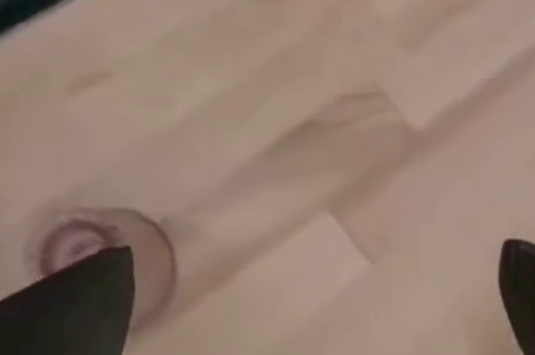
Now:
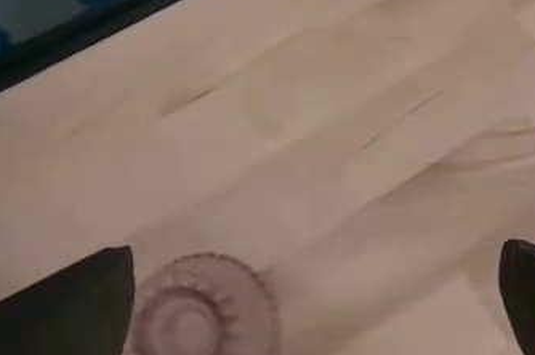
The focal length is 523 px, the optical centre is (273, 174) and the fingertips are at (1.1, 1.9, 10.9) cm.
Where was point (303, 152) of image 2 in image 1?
[193, 121]
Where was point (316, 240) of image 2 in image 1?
[206, 192]
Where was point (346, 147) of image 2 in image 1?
[229, 115]
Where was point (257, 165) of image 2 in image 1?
[154, 134]
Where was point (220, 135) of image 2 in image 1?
[122, 111]
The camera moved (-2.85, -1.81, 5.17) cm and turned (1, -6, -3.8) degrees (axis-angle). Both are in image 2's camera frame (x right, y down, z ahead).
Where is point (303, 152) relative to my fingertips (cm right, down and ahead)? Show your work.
Match in image 1: (193, 121)
Lens distortion: small
Corrected for the turn = (193, 121) rotated by (-1, 6, 3.8) degrees = (252, 127)
Shift in x = 252 - 303 = -51 px
Pixels from centre = 252 - 273 = -21 px
Depth = (focal length · move right - pixels from centre · move ahead) / shift = (523 · (-2.85) - (-21) · 5.17) / (-51) = (-1490.55 - (-108.57)) / (-51) = -1381.98 / (-51) = 27.1 cm
Right of the camera = (x - centre x) · depth / focal length = (303 - 273) · 27.1 / 523 = 1.6 cm
Down from the camera = (y - centre y) · depth / focal length = (152 - 174) · 27.1 / 523 = -1.1 cm
From the fingertips = (right, down, depth) - fingertips = (1.6, -1.1, 27.1) - (1.1, 1.9, 10.9) = (0.5, -3.0, 16.2) cm
Would the fingertips close on that exact spot? no
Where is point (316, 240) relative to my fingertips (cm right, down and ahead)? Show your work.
Match in image 1: (206, 192)
Lens distortion: small
Corrected for the turn = (206, 192) rotated by (-1, 6, 3.8) degrees = (260, 198)
Shift in x = 260 - 316 = -56 px
Pixels from centre = 260 - 273 = -13 px
Depth = (focal length · move right - pixels from centre · move ahead) / shift = (523 · (-2.85) - (-13) · 5.17) / (-56) = (-1490.55 - (-67.21)) / (-56) = -1423.34 / (-56) = 25.4 cm
Right of the camera = (x - centre x) · depth / focal length = (316 - 273) · 25.4 / 523 = 2.1 cm
Down from the camera = (y - centre y) · depth / focal length = (240 - 174) · 25.4 / 523 = 3.2 cm
From the fingertips = (right, down, depth) - fingertips = (2.1, 3.2, 25.4) - (1.1, 1.9, 10.9) = (1.0, 1.3, 14.5) cm
Would the fingertips close on that exact spot? no
